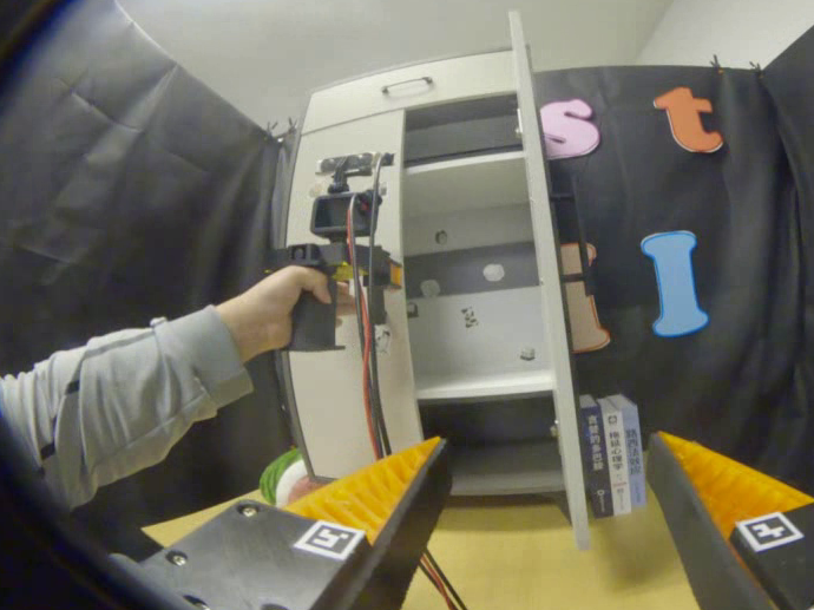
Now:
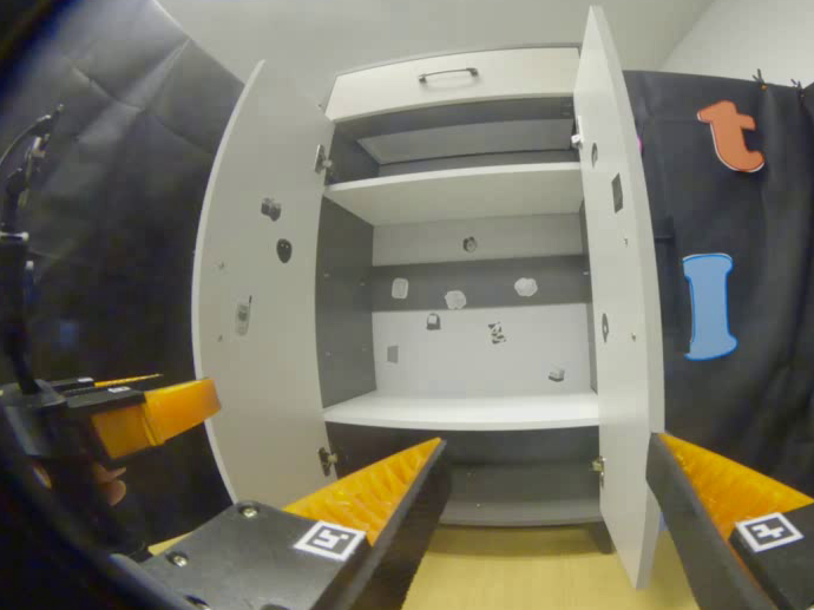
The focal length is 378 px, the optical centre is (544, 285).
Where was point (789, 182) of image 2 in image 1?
[751, 159]
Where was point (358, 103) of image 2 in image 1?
[329, 116]
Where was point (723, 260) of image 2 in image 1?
[686, 237]
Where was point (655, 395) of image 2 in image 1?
[556, 332]
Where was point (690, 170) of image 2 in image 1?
[648, 154]
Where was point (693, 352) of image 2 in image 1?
[662, 328]
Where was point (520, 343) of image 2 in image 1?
[491, 325]
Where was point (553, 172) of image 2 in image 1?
[498, 163]
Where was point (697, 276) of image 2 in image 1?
[660, 254]
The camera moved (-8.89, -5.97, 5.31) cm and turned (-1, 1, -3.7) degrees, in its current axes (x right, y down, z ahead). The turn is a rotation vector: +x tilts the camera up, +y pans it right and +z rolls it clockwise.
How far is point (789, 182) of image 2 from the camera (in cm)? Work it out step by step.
Same point in image 1: (751, 159)
Lens distortion: too large to triangulate
Estimated depth ≈ 86.5 cm
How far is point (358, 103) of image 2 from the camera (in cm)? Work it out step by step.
Same point in image 1: (329, 116)
Lens distortion: too large to triangulate
Estimated depth ≈ 55.8 cm
